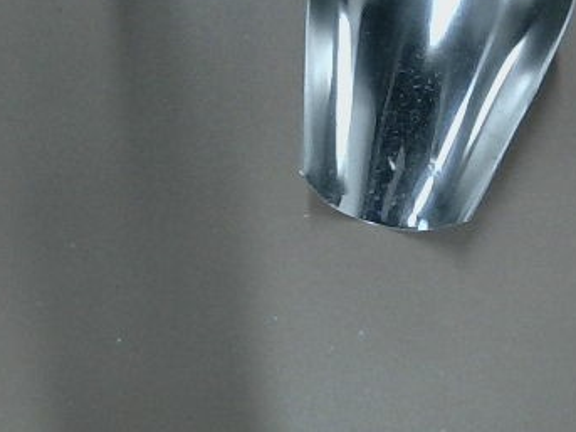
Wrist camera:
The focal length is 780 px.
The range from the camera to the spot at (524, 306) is 32 cm.
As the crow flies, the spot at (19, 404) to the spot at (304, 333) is 12 cm.
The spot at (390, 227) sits 32 cm from the camera.
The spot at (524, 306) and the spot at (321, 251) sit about 9 cm from each other.
